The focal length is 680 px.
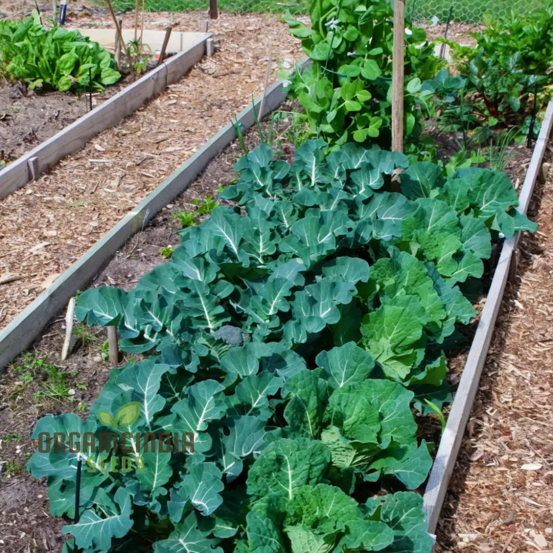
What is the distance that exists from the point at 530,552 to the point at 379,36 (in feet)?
9.81

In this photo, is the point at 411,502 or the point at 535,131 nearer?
the point at 411,502

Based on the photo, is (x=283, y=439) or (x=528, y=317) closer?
(x=283, y=439)

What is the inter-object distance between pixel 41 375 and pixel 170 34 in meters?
4.51

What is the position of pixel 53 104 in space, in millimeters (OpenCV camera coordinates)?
(-1760, -1358, 5375)

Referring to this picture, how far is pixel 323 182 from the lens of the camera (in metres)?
3.63

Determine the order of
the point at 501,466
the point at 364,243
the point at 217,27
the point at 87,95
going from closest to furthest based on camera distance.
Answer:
the point at 501,466
the point at 364,243
the point at 87,95
the point at 217,27

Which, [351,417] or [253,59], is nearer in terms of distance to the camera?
[351,417]

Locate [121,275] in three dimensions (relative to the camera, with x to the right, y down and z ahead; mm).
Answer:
(-804, -7, 3523)

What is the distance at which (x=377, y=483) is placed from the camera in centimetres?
246

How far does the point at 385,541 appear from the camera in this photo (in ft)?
6.07

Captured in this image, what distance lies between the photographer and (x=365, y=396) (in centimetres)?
234

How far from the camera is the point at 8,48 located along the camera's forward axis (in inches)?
219

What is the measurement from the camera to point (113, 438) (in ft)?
7.06

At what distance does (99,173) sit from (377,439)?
3.01 metres

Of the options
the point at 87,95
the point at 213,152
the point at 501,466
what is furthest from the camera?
the point at 87,95

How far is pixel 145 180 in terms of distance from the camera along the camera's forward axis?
14.8 feet

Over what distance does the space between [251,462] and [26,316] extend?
4.49 feet

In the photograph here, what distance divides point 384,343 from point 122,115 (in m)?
3.45

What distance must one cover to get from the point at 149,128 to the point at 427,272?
300cm

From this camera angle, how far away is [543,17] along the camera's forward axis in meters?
4.90

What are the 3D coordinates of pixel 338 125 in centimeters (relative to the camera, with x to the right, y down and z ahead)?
(37, -92, 412)

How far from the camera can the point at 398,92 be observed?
3566mm
